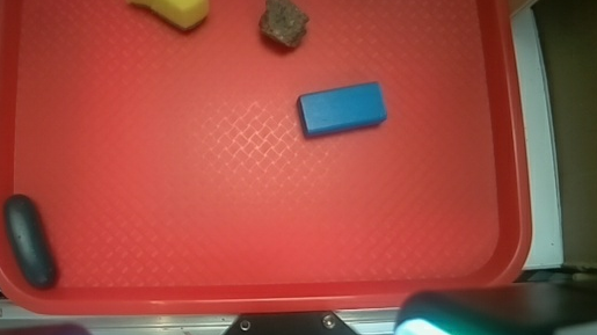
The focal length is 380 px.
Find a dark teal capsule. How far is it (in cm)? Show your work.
Position in the image: (29, 240)
Edge pixels: (13, 195), (44, 287)
Apparent size = sqrt((44 - 13)^2 + (287 - 195)^2) = 97 px
Real size: about 7.1 cm
Distance = focal length * real size / apparent size = 380 * 7.1 / 97 = 27.8 cm
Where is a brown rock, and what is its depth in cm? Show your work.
Position in the image: (284, 19)
Edge pixels: (262, 14), (306, 25)
Apparent size = sqrt((306 - 262)^2 + (25 - 14)^2) = 45 px
Real size: about 3.4 cm
Distance = focal length * real size / apparent size = 380 * 3.4 / 45 = 28.7 cm
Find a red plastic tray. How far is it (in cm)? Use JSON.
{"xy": [253, 219], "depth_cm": 28.9}
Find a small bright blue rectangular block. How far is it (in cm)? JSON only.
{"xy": [342, 108], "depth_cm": 28.2}
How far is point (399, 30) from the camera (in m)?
0.301
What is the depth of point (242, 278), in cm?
28.6
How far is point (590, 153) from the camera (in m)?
0.259
